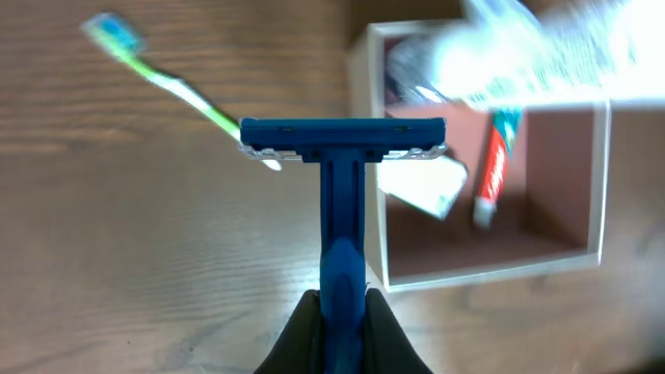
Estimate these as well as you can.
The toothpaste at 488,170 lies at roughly 13 in from the camera.
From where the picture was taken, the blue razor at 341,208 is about 3 in away.
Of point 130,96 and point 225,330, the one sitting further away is point 225,330.
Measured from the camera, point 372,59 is 9 in away.
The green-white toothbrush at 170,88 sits 12 in from the camera.
